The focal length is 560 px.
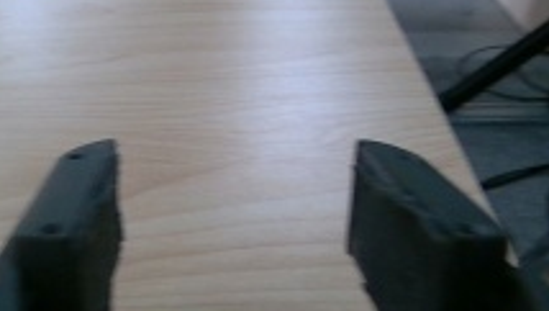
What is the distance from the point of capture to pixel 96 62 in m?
0.307

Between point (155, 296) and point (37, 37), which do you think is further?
point (37, 37)

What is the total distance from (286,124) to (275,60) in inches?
2.44

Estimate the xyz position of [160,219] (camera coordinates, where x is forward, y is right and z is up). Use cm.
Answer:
(20.5, -4.3, -2.4)

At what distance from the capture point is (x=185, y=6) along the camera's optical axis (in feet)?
1.217

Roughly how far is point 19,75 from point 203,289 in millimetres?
189

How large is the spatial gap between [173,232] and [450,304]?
0.450ft

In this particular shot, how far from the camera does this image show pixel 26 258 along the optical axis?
0.068m

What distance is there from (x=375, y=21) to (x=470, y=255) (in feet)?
0.933

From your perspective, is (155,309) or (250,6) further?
(250,6)

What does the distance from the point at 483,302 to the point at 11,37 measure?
340 mm

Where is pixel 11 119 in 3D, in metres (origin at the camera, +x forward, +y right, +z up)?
(0.260, -0.130, 0.018)

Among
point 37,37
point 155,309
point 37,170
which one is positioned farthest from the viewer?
point 37,37

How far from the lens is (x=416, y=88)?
280mm

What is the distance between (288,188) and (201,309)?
65 mm

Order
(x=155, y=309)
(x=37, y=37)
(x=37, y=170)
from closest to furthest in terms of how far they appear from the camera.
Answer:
(x=155, y=309), (x=37, y=170), (x=37, y=37)

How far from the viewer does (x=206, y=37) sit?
1.084 ft

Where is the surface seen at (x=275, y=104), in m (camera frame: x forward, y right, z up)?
(0.270, 0.000, 0.025)

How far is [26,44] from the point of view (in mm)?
328

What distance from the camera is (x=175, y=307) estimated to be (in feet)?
0.570

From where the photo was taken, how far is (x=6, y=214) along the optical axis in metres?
0.205

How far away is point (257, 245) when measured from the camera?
19.6cm
